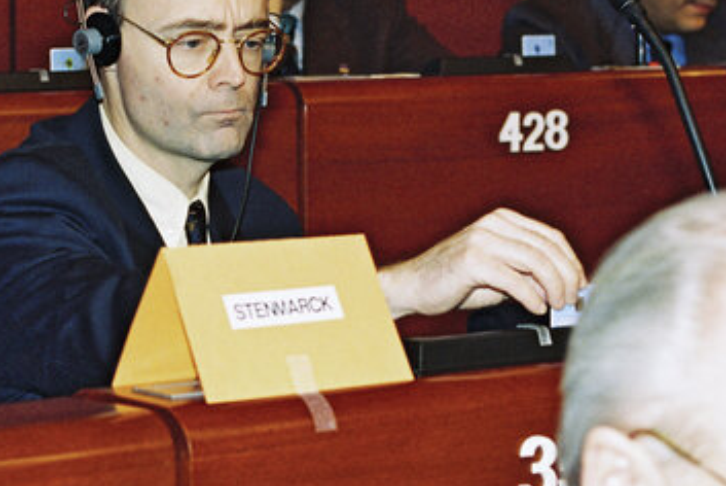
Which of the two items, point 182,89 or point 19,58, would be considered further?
point 19,58

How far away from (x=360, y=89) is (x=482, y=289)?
130cm

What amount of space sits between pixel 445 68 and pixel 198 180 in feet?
3.89

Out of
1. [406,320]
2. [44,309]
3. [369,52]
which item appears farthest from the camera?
[369,52]

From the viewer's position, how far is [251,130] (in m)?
2.65

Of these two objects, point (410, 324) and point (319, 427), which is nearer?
point (319, 427)

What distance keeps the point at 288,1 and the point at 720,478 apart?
12.3ft

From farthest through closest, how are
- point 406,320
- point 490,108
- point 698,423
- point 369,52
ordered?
point 369,52 → point 490,108 → point 406,320 → point 698,423

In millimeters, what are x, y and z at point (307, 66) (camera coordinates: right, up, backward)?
(-133, 424, -4791)

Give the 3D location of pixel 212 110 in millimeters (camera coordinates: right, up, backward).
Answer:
(-174, 154, -2304)

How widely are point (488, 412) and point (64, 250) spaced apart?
73 cm

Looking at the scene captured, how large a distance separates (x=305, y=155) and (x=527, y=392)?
1.60m

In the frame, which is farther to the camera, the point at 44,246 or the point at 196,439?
the point at 44,246

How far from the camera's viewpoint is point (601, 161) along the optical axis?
3.54m

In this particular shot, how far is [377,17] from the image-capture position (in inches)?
191

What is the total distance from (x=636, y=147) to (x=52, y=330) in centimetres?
173

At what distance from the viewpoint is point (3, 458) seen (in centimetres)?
137

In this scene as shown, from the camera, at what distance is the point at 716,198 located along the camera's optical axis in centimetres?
120

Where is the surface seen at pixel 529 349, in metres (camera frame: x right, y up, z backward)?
(0.14, -0.09, -1.73)

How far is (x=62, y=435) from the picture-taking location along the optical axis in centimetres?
142

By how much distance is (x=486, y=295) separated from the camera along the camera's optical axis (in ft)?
6.77

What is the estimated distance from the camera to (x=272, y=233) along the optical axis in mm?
2524

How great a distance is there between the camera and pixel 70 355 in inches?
80.9
